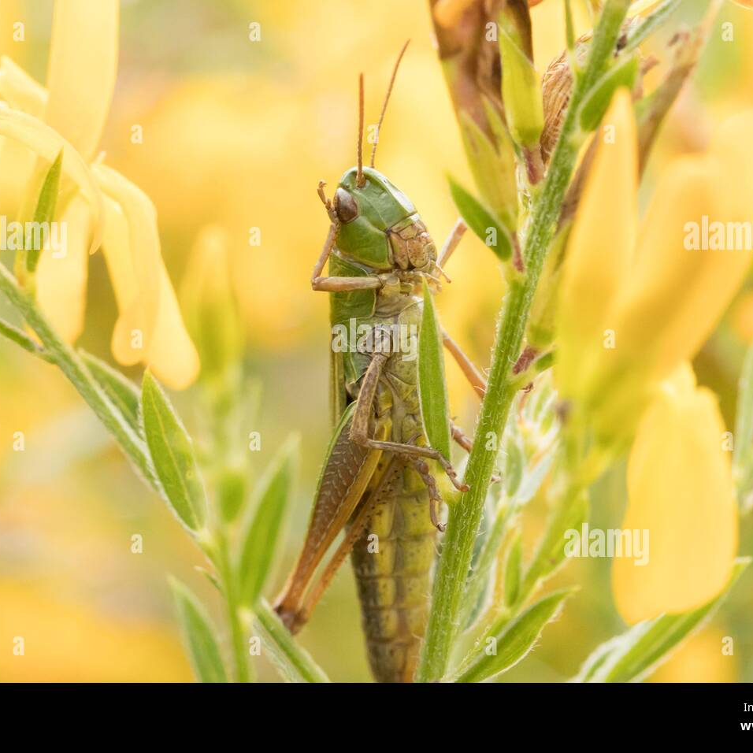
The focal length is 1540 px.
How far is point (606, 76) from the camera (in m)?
0.05
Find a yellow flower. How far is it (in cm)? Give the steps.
Position in the image: (657, 263)
Edges: (580, 417), (743, 113)
Apparent span = sqrt((743 - 580)**2 + (417 - 113)**2) = 345 px
Real span ~ 1.0 cm
Depth = focal length * real span / apparent span = 1540 * 1.0 / 345 = 4.5 cm
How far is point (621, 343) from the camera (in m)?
0.05
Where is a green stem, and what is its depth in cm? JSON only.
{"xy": [116, 428], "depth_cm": 5.5}
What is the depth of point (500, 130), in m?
0.05
